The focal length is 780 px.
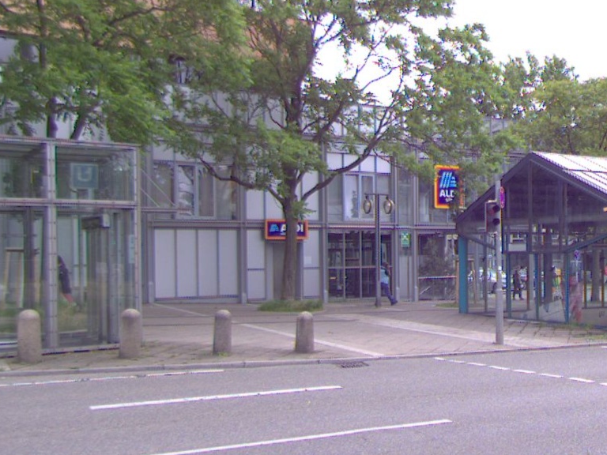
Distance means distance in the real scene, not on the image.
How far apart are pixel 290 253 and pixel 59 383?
21338 mm

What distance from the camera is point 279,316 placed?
69.2 ft

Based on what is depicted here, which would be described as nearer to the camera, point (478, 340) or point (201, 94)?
point (478, 340)

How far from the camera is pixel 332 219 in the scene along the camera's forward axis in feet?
106

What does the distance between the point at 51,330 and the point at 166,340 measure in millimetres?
3033

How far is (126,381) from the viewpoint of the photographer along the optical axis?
11169 mm

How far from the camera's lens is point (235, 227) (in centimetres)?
3077

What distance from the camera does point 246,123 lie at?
2642 centimetres

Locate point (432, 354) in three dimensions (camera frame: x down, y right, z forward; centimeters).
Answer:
(219, 230, 1382)

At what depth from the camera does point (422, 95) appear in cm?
2333

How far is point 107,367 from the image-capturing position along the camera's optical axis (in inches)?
503

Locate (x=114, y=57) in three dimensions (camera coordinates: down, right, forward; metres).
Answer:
(-3.28, -3.67, 17.12)

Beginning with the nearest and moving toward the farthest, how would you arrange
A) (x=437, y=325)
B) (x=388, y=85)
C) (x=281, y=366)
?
1. (x=281, y=366)
2. (x=437, y=325)
3. (x=388, y=85)

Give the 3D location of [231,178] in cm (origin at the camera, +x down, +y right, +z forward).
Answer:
(-176, -260, 3098)

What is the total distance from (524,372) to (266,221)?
21.0m

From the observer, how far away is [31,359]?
13293 millimetres

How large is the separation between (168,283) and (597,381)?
21949mm

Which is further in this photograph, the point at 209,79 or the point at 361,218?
the point at 361,218

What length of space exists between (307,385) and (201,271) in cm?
2029

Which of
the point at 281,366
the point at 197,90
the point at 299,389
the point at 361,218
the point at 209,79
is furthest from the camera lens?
the point at 361,218

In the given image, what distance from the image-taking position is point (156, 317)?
67.2ft

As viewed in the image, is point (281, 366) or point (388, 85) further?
point (388, 85)

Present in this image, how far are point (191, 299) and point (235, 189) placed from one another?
16.1 ft
